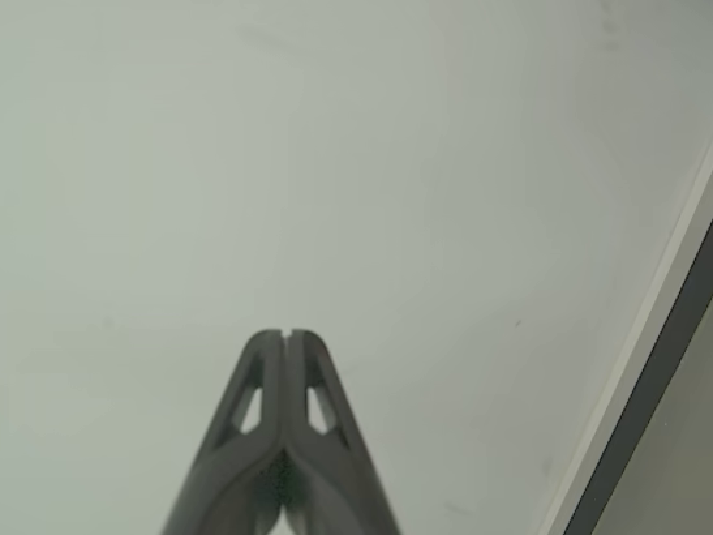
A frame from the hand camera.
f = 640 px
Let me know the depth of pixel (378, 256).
613 millimeters
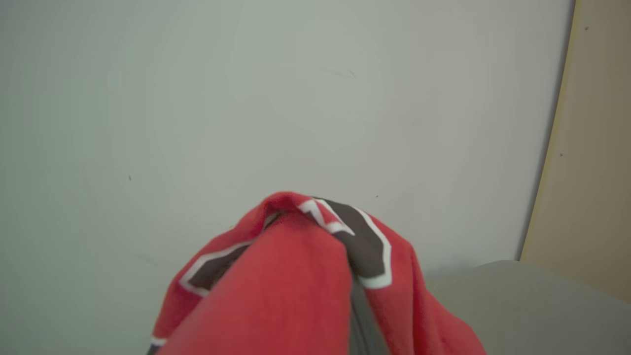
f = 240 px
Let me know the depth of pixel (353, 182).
589 millimeters
